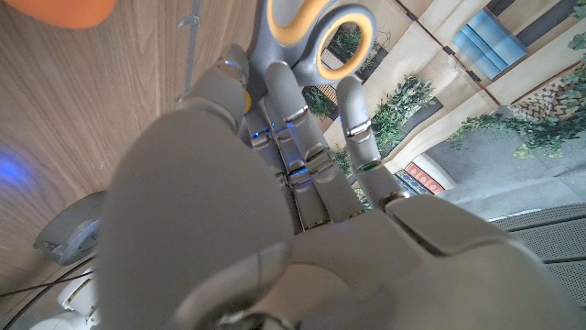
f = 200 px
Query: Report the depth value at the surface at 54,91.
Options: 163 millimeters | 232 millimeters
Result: 232 millimeters
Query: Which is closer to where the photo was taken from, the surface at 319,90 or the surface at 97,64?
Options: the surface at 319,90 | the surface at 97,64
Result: the surface at 97,64
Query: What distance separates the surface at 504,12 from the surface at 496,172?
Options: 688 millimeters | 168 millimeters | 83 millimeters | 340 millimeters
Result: 340 millimeters
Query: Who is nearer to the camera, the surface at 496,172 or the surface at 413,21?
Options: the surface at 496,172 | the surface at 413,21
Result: the surface at 413,21
